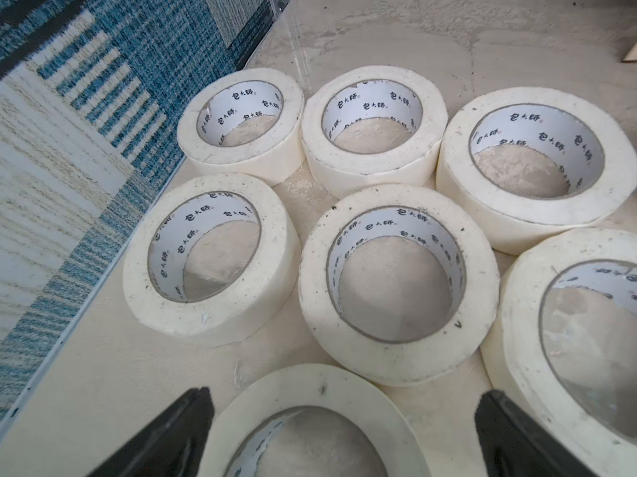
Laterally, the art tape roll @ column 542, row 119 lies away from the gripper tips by 14.5 centimetres right.
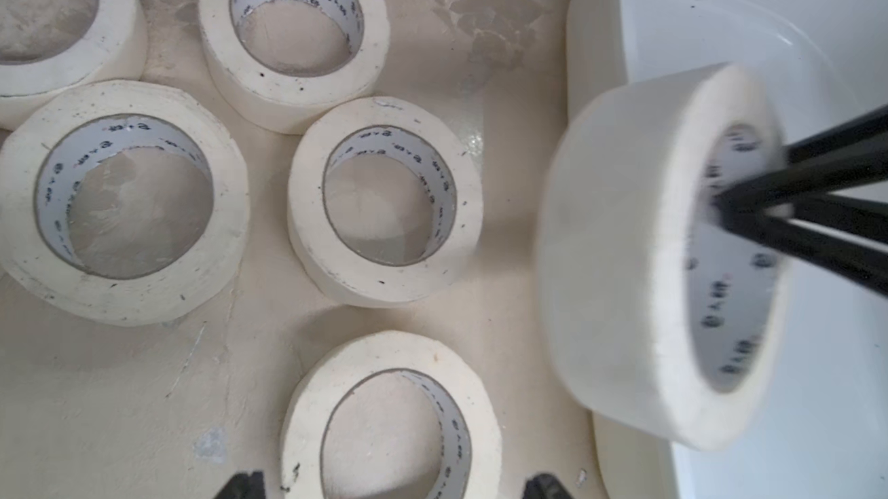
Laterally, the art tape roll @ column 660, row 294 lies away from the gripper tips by 6.9 centimetres right.
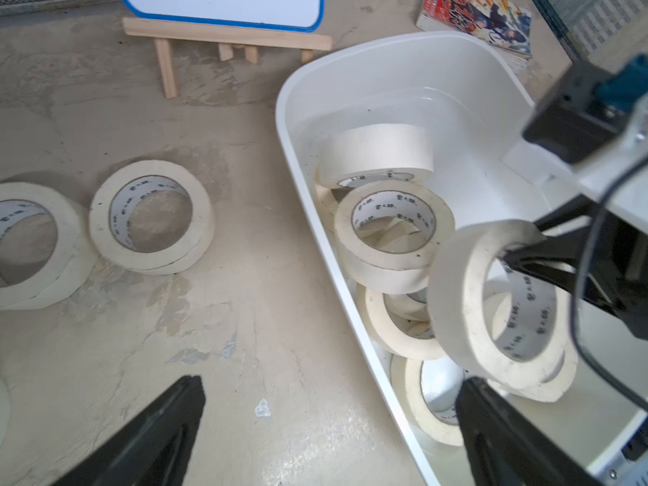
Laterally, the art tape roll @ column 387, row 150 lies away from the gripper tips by 4.6 centimetres right.
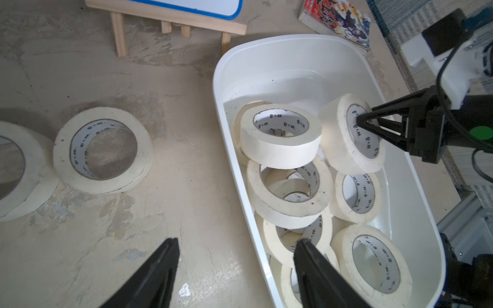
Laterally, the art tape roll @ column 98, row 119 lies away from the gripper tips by 19.3 centimetres left.
